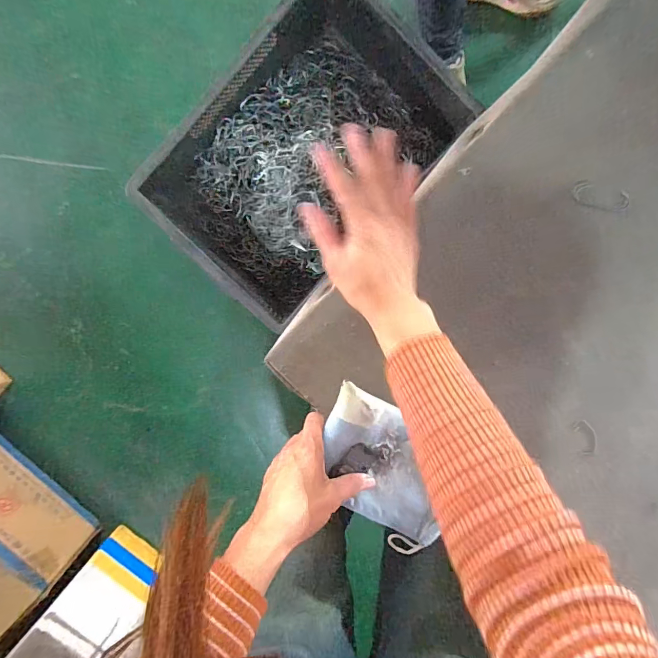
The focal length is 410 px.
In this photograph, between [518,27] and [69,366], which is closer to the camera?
[518,27]

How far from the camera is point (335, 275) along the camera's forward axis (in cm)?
34.2

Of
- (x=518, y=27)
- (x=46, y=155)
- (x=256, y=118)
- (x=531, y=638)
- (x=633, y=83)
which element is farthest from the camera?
(x=46, y=155)

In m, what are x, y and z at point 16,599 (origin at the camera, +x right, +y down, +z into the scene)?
(-0.688, 0.595, 0.895)

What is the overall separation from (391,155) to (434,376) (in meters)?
0.187

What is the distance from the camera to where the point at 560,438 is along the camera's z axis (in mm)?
424

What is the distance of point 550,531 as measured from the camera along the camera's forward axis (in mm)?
242

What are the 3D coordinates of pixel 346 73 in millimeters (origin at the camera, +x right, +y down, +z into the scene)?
(22, -329, 514)

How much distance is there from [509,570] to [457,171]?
330 mm

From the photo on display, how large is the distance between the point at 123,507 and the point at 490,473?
112.6 cm

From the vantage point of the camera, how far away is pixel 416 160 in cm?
54.6

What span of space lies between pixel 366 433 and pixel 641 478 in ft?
0.975

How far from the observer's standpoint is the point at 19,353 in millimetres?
1079

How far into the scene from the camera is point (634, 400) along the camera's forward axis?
419mm

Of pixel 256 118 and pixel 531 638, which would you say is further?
pixel 256 118

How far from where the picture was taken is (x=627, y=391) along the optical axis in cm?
41.8

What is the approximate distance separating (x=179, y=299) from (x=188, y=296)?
0.031 meters

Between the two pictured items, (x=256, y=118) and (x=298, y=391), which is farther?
(x=256, y=118)

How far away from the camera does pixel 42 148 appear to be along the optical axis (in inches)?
40.97

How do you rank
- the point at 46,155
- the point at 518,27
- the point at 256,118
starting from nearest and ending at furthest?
the point at 256,118 → the point at 518,27 → the point at 46,155

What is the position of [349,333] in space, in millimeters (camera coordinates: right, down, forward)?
(21, 4, 412)

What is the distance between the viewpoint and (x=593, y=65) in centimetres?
37.4

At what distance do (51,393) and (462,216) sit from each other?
1155 mm
